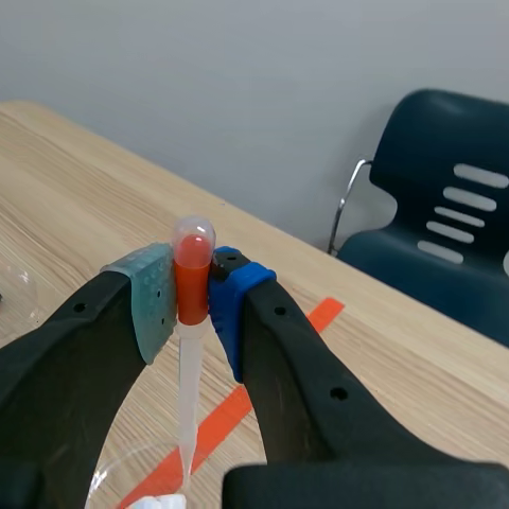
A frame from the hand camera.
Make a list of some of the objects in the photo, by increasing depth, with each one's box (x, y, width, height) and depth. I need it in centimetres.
1. orange tape strip: [118, 298, 226, 210], 26.1 cm
2. clear petri dish: [86, 442, 146, 67], 26.3 cm

